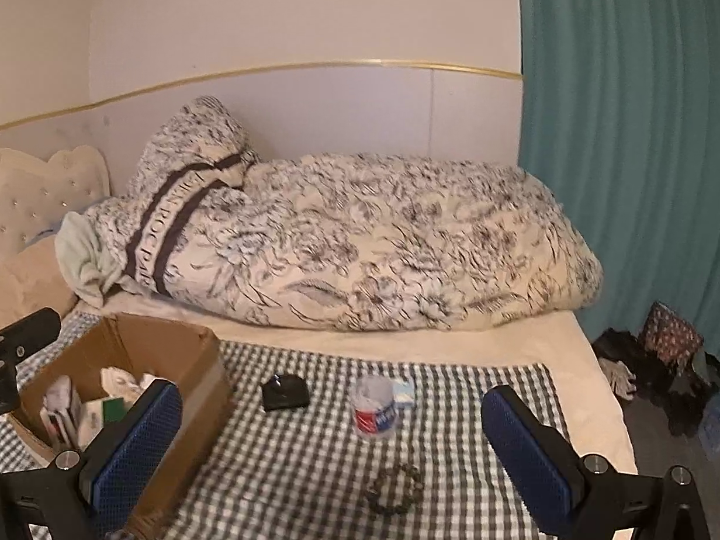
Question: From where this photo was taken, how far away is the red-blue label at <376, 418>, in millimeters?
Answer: 448 millimeters

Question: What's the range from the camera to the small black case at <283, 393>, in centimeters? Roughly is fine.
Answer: 54 centimeters

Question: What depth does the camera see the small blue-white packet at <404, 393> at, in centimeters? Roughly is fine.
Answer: 53 centimeters

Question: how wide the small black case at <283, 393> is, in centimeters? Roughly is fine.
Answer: 7 centimeters

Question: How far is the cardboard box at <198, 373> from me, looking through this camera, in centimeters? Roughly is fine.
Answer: 43 centimeters

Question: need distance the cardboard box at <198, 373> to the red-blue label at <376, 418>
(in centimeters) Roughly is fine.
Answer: 24 centimeters

